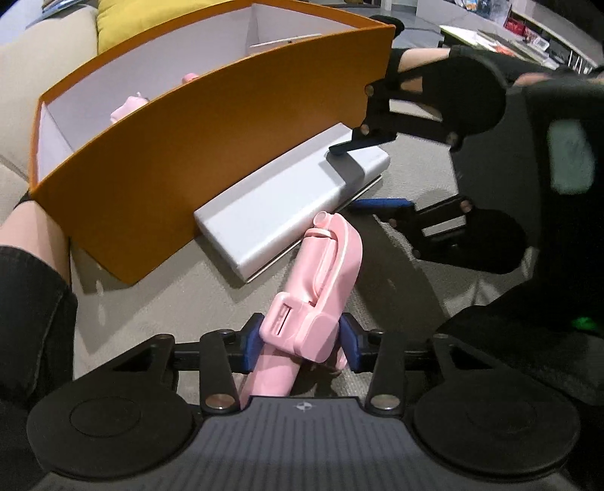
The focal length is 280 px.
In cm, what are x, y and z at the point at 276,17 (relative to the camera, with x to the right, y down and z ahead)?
(-3.3, -29.5, 26.0)

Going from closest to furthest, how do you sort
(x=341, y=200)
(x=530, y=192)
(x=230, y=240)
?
(x=530, y=192) → (x=230, y=240) → (x=341, y=200)

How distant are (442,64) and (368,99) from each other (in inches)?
2.55

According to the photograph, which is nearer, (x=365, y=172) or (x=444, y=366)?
(x=444, y=366)

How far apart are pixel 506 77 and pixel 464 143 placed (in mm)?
49

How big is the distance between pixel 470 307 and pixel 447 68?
0.525ft

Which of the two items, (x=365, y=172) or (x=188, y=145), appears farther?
(x=365, y=172)

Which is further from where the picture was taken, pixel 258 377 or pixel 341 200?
pixel 341 200

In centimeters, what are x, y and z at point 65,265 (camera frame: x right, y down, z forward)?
(-21.2, 0.9, 18.7)

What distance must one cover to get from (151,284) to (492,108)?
0.252 m

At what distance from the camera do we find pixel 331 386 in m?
0.166

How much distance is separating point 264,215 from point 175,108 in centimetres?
8.8

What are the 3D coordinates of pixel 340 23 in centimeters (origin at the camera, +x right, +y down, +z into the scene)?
(3.8, -23.2, 21.3)

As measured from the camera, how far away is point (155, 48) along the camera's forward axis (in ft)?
0.754

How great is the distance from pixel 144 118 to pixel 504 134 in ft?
0.617

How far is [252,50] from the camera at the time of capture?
32.4cm

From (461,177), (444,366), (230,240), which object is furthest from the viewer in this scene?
(230,240)

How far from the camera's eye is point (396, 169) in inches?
9.74

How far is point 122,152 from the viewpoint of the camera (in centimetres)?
12.1

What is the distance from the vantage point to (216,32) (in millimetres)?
266

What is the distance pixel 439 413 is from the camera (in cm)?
5.2

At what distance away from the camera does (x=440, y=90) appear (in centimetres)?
12.7

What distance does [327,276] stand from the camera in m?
0.146
